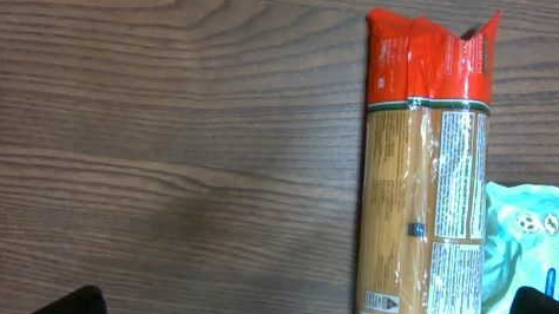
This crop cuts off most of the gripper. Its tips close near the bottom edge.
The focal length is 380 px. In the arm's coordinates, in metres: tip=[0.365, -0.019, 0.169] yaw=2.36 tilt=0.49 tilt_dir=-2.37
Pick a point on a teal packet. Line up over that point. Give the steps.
Teal packet: at (537, 239)
Spot straight below the gripper: (297, 228)
Error right in the picture ≈ 0.152 m
Error up in the picture ≈ -0.001 m
Picture right, in the arm's axes = (cos(yaw), sin(yaw)) = (cos(2.36), sin(2.36)) = (-0.710, 0.704)
Picture up, in the arm's axes = (-sin(yaw), cos(yaw)) = (-0.704, -0.710)
Move = error right × picture right + error up × picture up = 0.152 × (-0.710, 0.704) + (-0.001) × (-0.704, -0.710) = (-0.107, 0.108) m
Goal = tip + move = (0.365, -0.019) + (-0.107, 0.108) = (0.258, 0.089) m
Length of the move = √((-0.107)² + 0.108²) = 0.152 m
Lined up before moving (within 0.02 m)? 0.152 ≥ 0.02, so no
